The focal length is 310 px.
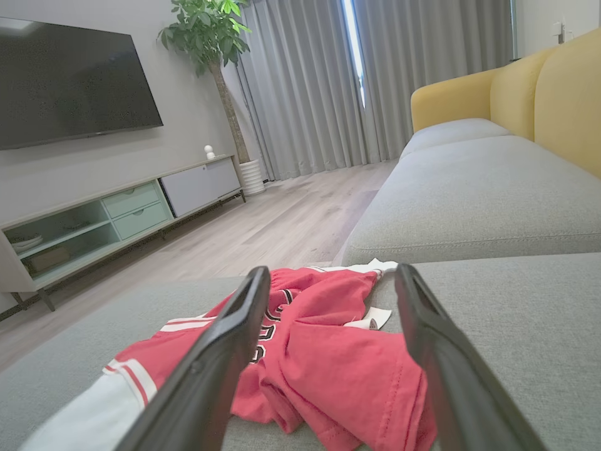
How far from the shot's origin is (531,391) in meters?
0.185

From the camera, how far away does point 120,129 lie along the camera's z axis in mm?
2501

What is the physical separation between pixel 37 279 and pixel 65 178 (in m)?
0.762

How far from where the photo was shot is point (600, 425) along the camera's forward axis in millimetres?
152

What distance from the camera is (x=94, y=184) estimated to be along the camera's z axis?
2.364 metres

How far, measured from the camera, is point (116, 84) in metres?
2.518

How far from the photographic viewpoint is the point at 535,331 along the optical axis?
23.2 cm

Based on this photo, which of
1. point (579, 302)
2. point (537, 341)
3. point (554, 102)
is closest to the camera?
point (537, 341)

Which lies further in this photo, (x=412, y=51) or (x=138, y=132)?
(x=412, y=51)

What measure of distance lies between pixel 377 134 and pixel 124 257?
2.820 metres

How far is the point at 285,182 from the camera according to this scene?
154.24 inches

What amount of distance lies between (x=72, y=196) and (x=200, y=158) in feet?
4.259

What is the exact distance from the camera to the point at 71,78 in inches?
87.79

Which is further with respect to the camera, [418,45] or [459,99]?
[418,45]

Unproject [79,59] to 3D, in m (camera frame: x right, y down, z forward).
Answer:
(-1.519, -1.140, 2.291)

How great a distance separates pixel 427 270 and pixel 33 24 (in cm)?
281.6

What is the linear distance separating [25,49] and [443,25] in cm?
333.8

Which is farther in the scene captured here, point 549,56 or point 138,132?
point 138,132

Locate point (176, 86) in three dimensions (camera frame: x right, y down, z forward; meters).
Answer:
(-1.182, -1.325, 3.149)

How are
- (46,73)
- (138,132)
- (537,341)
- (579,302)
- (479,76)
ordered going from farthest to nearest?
(138,132), (479,76), (46,73), (579,302), (537,341)

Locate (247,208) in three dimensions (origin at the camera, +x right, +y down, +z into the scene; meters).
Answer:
(-0.495, -0.150, 2.977)

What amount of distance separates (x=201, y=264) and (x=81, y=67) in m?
1.689

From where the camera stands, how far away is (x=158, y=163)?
286.6cm
